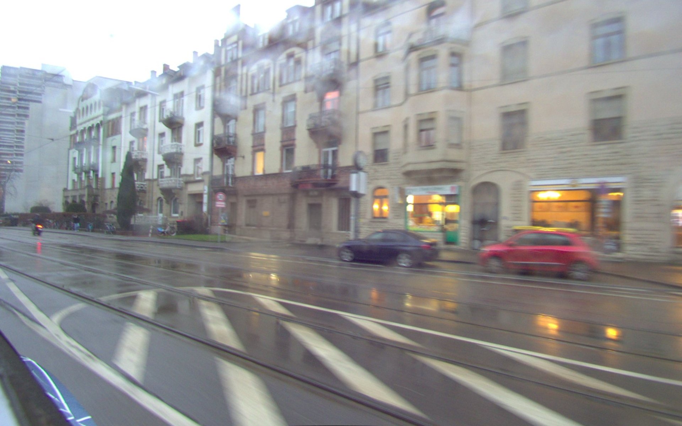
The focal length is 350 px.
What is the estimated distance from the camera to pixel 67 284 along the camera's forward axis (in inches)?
302

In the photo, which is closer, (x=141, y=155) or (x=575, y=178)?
(x=575, y=178)

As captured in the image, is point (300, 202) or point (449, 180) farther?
point (300, 202)

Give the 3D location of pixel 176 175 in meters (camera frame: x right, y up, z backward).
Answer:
(-16.60, 3.72, -36.92)

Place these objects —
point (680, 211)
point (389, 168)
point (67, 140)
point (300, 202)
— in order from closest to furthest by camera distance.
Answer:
point (680, 211) → point (389, 168) → point (300, 202) → point (67, 140)

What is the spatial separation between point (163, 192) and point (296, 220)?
18.0 meters

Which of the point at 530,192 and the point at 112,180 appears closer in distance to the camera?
the point at 530,192

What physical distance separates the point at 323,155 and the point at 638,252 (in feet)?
60.4

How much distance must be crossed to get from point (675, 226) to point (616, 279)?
540cm

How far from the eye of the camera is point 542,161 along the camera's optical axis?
17.1 meters

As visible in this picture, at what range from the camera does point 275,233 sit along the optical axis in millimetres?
27899

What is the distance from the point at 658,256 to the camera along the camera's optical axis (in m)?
14.4

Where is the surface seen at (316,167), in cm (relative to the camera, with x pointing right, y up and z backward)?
(-138, 313, -2557)

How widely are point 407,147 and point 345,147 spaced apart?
5.24m

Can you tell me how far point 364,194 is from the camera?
60.6ft

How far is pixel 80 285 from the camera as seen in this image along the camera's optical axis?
25.0ft

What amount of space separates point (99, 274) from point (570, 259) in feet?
45.5

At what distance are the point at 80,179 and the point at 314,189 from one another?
46.7 meters

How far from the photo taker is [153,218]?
36.6 metres

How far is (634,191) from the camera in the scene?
49.1 feet

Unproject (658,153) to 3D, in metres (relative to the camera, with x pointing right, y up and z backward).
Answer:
(13.27, 2.34, -14.59)

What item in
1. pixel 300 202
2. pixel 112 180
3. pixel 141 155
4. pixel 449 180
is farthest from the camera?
pixel 112 180

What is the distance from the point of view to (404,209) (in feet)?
69.7
